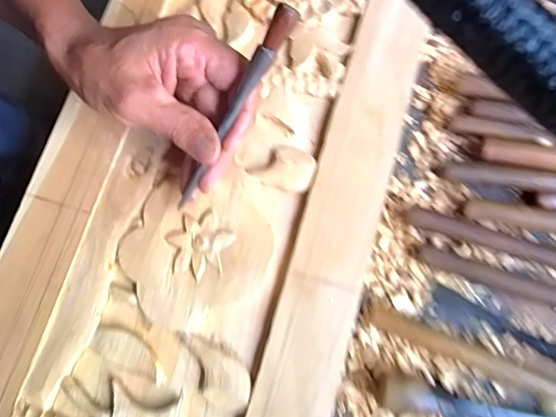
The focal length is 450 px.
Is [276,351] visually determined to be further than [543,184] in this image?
No

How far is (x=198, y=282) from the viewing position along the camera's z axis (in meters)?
0.309

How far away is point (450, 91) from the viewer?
1.292ft

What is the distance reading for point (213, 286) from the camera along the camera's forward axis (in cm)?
30.8

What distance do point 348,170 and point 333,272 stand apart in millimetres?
74

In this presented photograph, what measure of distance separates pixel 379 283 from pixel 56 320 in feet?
0.776

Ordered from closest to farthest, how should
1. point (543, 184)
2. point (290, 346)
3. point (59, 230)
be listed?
point (290, 346) → point (59, 230) → point (543, 184)

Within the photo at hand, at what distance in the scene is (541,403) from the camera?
12.65 inches

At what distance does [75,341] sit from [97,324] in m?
0.018

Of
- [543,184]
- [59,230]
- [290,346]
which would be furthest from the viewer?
[543,184]

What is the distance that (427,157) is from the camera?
0.381 m

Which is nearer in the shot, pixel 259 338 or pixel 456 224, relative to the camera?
pixel 259 338

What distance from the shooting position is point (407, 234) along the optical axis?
14.24 inches

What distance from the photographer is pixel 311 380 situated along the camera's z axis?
11.23 inches

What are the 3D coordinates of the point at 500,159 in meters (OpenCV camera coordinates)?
(0.177, -0.039, 0.365)

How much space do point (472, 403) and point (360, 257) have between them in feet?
0.427

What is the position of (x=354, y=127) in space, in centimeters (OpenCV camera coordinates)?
(5.6, -5.9, 33.0)

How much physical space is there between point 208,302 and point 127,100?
14.0cm

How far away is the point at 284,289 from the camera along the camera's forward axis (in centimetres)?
30.1

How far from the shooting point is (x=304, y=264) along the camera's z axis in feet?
1.011

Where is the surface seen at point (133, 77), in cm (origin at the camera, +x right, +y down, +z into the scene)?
(-8.7, -7.9, 26.9)

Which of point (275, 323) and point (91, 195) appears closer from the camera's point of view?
point (275, 323)

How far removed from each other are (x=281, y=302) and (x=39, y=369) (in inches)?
6.69
